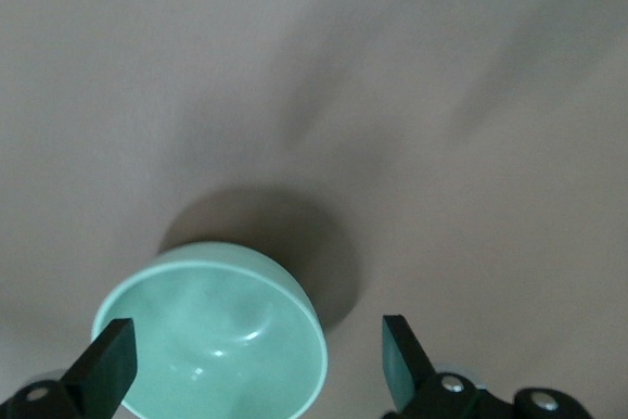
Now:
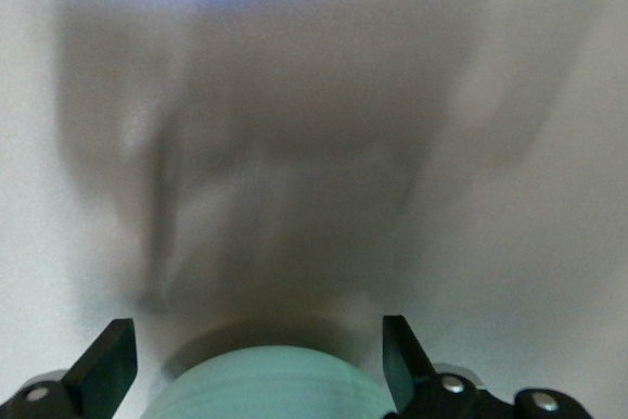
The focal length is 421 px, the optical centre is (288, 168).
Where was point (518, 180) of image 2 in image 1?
[436, 193]
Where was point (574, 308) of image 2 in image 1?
[452, 311]
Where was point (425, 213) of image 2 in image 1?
[375, 194]
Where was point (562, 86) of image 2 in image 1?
[471, 141]
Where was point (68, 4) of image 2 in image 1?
[236, 0]
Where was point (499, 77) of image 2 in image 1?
[438, 122]
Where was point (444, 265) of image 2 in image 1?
[376, 239]
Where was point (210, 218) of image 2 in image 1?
[250, 147]
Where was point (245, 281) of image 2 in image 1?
[251, 200]
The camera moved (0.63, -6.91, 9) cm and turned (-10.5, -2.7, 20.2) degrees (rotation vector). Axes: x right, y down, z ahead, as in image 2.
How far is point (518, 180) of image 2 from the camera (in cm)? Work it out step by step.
In image 1: (436, 193)
Lens distortion: small
With the camera's turn undone = (436, 193) rotated by (10.5, 2.7, -20.2) degrees = (447, 59)
Shift in y = 59 - 180 = -121 px
Pixels from centre = 59 - 168 = -109 px
Depth = (focal length * move down - pixels from centre * move ahead) / shift = (421 * (-6.91) - (-109) * 9) / (-121) = (-2909.11 - (-981)) / (-121) = -1928.11 / (-121) = 15.9 cm
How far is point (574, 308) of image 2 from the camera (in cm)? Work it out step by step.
In image 1: (452, 311)
Lens distortion: small
With the camera's turn undone = (452, 311) rotated by (10.5, 2.7, -20.2) degrees = (495, 166)
Shift in y = 166 - 308 = -142 px
Pixels from centre = 166 - 168 = -2 px
Depth = (focal length * move down - pixels from centre * move ahead) / shift = (421 * (-6.91) - (-2) * 9) / (-142) = (-2909.11 - (-18)) / (-142) = -2891.11 / (-142) = 20.4 cm
